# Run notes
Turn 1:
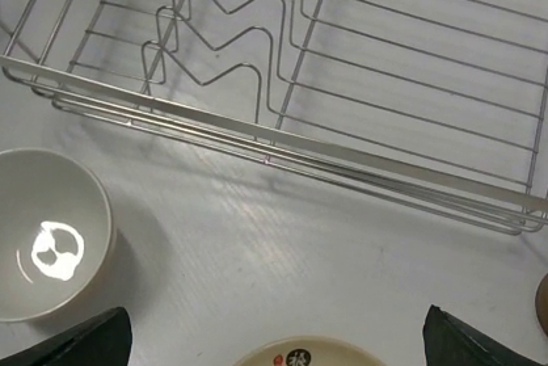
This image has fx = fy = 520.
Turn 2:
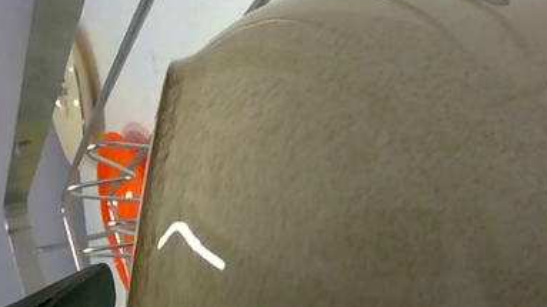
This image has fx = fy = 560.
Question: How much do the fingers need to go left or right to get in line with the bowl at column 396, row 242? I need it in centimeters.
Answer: 2.0 cm to the right

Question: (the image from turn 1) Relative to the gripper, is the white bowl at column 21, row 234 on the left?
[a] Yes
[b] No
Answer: [a] Yes

